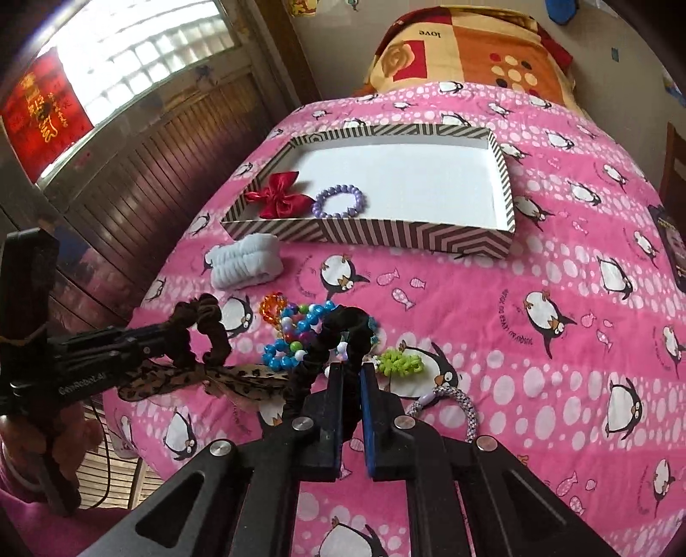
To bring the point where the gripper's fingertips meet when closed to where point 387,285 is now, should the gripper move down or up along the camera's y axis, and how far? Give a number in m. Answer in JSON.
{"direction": "up", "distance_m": 0.053}

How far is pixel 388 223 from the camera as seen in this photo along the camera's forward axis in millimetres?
219

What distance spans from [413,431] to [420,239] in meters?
0.187

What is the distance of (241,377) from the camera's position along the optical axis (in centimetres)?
18.9

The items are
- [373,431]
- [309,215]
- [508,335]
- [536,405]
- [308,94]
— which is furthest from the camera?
[308,94]

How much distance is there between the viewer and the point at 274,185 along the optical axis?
1.092ft

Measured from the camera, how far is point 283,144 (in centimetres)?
44.9

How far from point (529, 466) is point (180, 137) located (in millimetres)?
757

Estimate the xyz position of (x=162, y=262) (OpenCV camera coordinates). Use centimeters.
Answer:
(-40.0, -9.0, 47.5)

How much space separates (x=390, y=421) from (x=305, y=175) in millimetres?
375

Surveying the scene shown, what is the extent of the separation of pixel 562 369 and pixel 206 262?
41.3cm

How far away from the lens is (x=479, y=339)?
18.3cm

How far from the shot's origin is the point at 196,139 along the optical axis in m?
0.461

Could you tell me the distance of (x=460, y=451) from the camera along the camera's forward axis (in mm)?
66

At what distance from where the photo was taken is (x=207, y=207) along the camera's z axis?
403 mm

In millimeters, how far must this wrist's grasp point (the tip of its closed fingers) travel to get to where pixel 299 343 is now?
83

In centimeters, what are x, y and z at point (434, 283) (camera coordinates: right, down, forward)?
(7.7, -1.8, 21.8)

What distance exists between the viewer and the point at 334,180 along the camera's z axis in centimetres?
33.5

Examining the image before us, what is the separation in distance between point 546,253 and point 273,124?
0.811m

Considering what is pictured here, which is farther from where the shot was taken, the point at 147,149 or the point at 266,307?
the point at 147,149

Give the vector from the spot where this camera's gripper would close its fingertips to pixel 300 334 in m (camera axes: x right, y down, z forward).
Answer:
(-0.037, -0.012, 0.082)

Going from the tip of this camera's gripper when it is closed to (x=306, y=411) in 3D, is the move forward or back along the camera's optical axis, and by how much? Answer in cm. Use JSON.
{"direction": "back", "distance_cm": 4.1}

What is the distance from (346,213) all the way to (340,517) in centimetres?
28.5

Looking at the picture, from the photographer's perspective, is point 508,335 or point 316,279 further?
point 316,279

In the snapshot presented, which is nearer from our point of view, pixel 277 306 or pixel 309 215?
pixel 277 306

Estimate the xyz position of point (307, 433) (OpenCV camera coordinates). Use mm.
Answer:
(-12, 40, 75)

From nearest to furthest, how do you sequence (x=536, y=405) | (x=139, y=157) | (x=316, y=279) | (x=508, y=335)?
(x=536, y=405) → (x=508, y=335) → (x=316, y=279) → (x=139, y=157)
